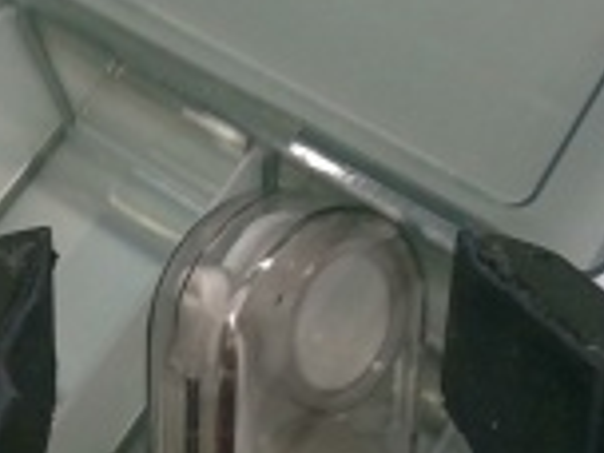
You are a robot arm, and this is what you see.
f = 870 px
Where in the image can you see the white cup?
I can't tell, because I don't see any white cup.
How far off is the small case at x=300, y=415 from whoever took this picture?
The small case at x=300, y=415 appears at a camera distance of 12.0 centimeters.
